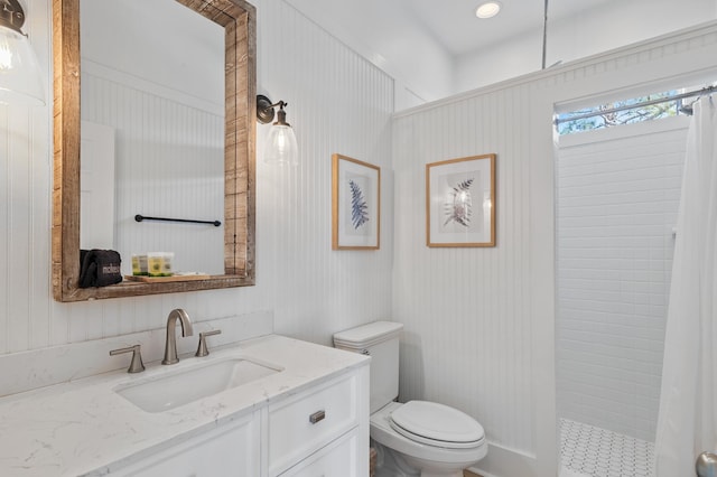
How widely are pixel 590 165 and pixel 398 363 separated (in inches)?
75.2

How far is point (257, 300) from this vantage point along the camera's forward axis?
153cm

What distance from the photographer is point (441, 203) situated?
7.05 feet

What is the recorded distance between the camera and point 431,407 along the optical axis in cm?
186

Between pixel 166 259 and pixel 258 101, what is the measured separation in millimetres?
740

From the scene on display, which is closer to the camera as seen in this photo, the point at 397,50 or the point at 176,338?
the point at 176,338

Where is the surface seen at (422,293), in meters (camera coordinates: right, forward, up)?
(0.39, 2.23, -0.34)

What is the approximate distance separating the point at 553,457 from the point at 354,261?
53.4 inches

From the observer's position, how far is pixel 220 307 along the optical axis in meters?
1.40

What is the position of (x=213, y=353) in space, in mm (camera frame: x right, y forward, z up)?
(-514, 1298, -407)

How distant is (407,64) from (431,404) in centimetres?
216

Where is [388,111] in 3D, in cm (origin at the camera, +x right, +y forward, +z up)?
(19, 235, 82)

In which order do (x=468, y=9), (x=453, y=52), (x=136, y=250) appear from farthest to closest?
(x=453, y=52), (x=468, y=9), (x=136, y=250)

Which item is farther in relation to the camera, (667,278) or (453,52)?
(453,52)

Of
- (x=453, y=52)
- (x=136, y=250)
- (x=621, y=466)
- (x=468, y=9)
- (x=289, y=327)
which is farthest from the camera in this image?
(x=453, y=52)

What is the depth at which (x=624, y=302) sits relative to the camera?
2.40m

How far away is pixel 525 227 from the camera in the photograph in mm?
1866

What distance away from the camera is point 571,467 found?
6.73 feet

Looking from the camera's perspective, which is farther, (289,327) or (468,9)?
(468,9)

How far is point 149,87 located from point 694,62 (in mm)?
2075

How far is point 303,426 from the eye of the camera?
1.02m

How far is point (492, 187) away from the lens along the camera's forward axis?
6.44 ft

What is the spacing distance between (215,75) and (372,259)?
125 centimetres
